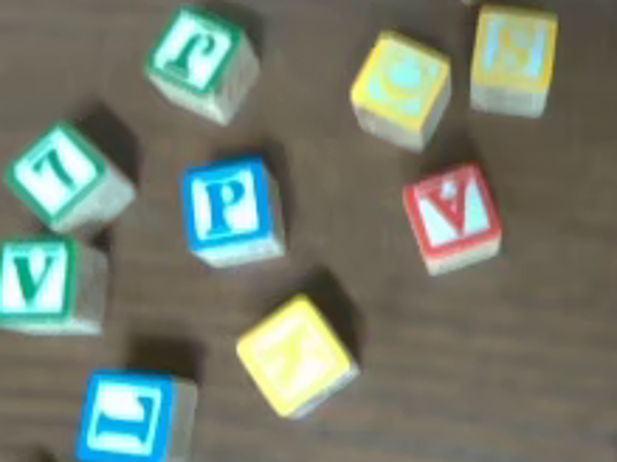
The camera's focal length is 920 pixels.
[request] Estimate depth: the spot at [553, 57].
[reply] 334 millimetres
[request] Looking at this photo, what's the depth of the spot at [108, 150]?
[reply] 390 millimetres
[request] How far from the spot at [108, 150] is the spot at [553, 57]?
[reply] 183 millimetres
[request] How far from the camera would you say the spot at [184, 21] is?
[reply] 364 millimetres
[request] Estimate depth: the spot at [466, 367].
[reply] 345 millimetres
